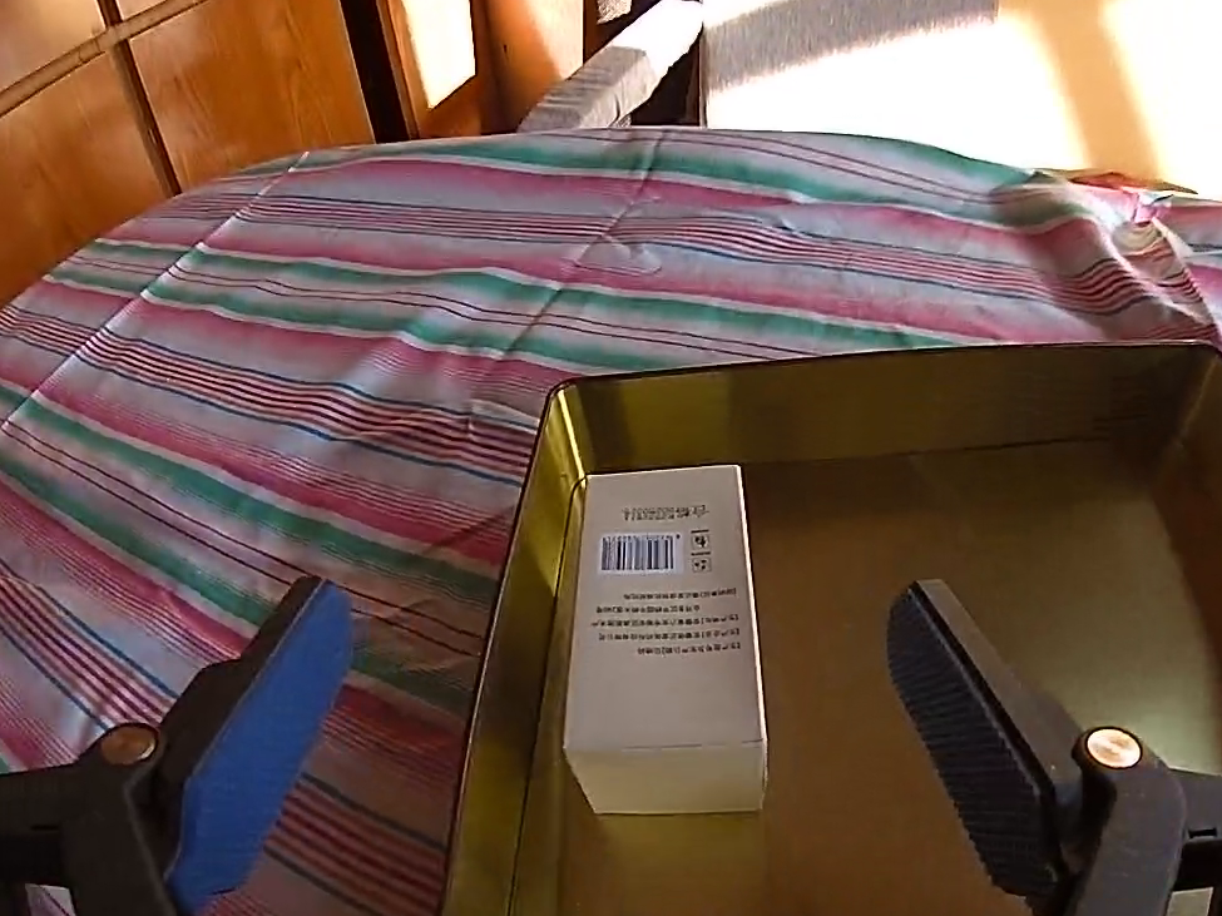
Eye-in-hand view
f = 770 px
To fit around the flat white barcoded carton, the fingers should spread 5 cm.
